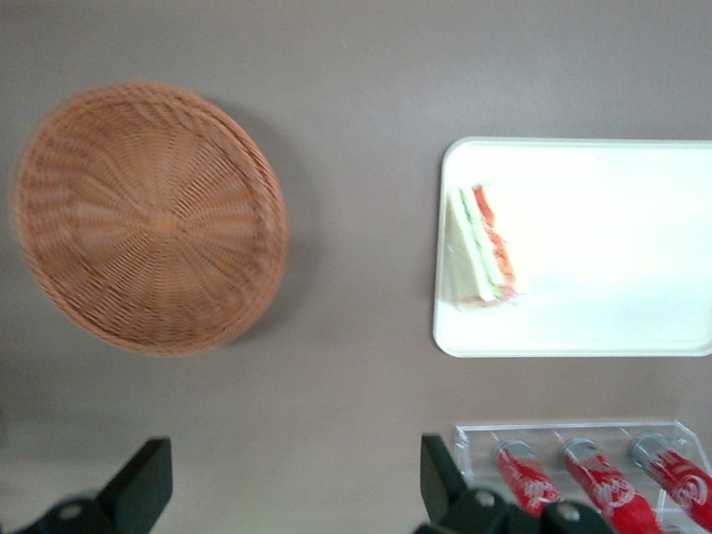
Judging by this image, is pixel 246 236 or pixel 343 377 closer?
pixel 246 236

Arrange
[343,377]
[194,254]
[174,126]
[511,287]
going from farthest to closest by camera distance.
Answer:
[343,377]
[194,254]
[174,126]
[511,287]

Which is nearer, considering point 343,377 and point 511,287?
point 511,287

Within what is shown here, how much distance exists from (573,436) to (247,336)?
457 mm

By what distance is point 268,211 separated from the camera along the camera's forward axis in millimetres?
477

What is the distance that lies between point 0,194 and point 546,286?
0.659m

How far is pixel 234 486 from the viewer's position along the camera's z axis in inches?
23.35

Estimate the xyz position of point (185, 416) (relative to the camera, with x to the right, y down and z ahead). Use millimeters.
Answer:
(-230, 190, 568)

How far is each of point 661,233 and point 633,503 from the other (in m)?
0.318

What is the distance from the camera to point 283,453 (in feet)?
1.911

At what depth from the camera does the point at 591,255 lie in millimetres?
525

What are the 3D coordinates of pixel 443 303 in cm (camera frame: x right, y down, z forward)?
(10.4, 3.8, 53.5)

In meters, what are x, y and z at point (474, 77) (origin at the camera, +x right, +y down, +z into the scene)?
(0.129, -0.219, 0.481)

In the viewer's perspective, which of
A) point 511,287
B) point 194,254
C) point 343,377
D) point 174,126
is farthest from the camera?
point 343,377

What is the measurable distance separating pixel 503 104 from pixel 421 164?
0.372ft

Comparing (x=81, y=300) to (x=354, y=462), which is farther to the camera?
(x=354, y=462)

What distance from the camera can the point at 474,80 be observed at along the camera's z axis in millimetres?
481

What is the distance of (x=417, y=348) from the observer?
55.2 centimetres

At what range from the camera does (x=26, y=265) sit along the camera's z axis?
1.697 ft

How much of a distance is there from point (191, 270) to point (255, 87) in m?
0.224

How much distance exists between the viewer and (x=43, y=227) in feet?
1.558

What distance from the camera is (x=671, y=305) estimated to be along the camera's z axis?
542 mm

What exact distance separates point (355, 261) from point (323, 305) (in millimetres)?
68
